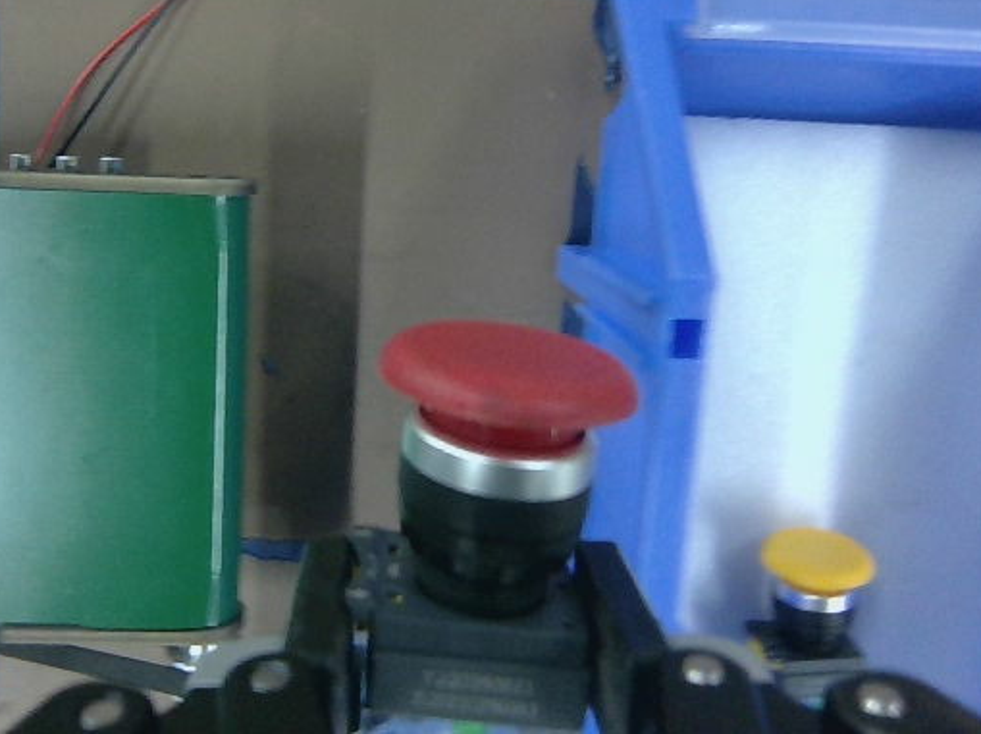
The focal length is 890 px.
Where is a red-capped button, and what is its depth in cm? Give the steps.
Location: (503, 388)
Opposite edges: (394, 389), (635, 389)
Apparent span = 635 − 394 = 241 px
Physical span ≈ 3.6 cm
Depth = focal length × physical span / apparent span = 890 × 3.6 / 241 = 13.3 cm
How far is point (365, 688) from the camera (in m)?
0.130
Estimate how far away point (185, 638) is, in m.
0.306
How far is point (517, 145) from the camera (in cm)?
35.4
